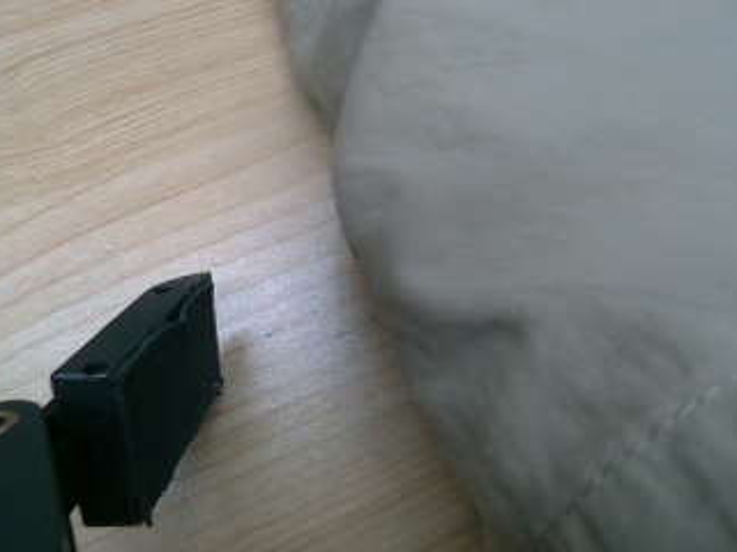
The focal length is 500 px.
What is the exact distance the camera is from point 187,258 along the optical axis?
114 millimetres

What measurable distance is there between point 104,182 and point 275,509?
8.8 centimetres

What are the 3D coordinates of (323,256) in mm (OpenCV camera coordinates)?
(-10, -5, 116)

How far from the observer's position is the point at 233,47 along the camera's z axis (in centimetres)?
14.4

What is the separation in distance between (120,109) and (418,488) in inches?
4.75

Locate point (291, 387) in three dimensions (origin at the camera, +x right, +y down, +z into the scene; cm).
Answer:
(-1.6, 2.3, 10.3)

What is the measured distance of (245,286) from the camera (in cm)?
11.2

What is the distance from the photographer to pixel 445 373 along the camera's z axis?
0.293ft

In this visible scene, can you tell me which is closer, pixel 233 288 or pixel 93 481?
pixel 93 481

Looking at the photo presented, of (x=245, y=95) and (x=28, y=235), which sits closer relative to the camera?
(x=28, y=235)

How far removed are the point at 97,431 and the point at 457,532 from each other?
65 mm

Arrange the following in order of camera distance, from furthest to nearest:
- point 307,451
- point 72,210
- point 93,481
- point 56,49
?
point 56,49 > point 72,210 > point 307,451 > point 93,481

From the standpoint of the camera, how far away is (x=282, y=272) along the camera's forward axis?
11.4cm

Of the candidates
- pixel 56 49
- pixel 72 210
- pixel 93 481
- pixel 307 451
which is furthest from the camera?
pixel 56 49

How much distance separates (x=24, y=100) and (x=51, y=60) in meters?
0.01

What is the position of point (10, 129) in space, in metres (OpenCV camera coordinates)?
(-0.094, -0.039, 0.128)

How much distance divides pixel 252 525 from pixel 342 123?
0.09 metres

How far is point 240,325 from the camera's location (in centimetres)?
10.8

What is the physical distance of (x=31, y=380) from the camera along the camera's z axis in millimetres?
101

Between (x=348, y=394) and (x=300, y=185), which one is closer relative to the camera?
(x=348, y=394)

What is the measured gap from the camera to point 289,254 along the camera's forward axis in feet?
0.38

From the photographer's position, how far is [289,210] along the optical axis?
0.396ft
